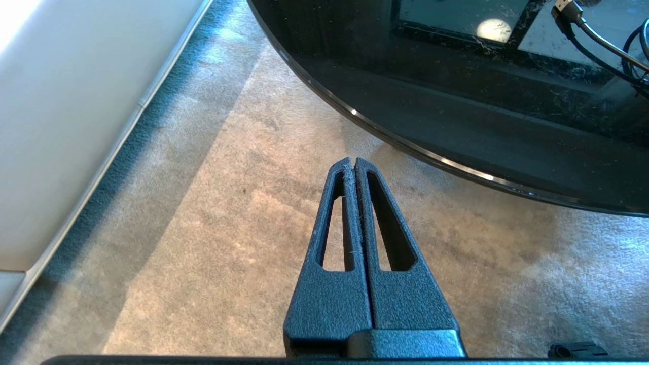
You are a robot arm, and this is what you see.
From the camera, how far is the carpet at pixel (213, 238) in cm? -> 73.6
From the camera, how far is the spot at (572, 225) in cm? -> 66.8
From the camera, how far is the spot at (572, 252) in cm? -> 65.0
